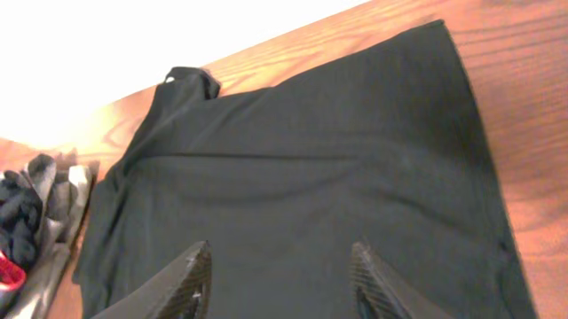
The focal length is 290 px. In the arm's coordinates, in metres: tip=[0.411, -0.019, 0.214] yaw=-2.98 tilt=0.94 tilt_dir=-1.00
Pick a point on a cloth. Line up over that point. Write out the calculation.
Cloth: at (314, 164)
Spot straight below the gripper: (395, 275)
Offset right in the image ≈ -0.076 m
Offset up in the image ≈ 0.128 m
Image right, in the arm's axes = (cos(yaw), sin(yaw)) = (cos(-2.98), sin(-2.98)) = (-0.987, -0.161)
Image up, in the arm's axes = (-sin(yaw), cos(yaw)) = (0.161, -0.987)
Move = offset right × image right + offset up × image up = -0.076 × (-0.987, -0.161) + 0.128 × (0.161, -0.987) = (0.096, -0.114) m
New position = tip + move = (0.411, -0.019) + (0.096, -0.114) = (0.507, -0.133) m
Distance to move = √(0.096² + (-0.114)²) = 0.149 m
Lined up before the move (within 0.02 m)? 0.149 ≥ 0.02, so no
